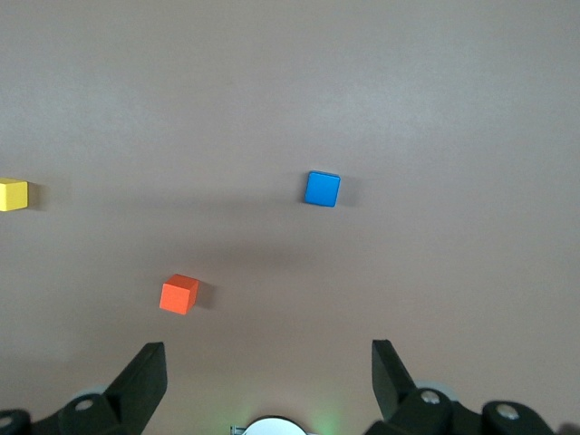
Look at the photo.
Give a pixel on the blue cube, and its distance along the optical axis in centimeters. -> [322, 188], 55.9 cm
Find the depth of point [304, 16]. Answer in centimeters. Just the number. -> 55.4
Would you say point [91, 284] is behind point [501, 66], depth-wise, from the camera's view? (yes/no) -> yes
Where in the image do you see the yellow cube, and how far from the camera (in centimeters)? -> [14, 194], 62.7 cm
